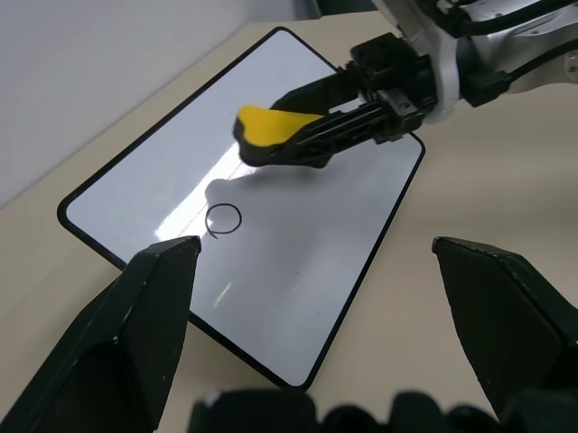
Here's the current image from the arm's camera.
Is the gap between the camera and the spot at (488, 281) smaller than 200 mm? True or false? True
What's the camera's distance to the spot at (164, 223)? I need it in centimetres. 23.8 cm
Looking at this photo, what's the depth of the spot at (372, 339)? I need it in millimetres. 256 mm
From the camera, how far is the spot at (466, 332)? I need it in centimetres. 8.7 cm
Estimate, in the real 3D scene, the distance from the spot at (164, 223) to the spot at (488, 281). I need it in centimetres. 20.4 cm
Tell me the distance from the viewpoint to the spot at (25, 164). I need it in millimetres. 483 mm
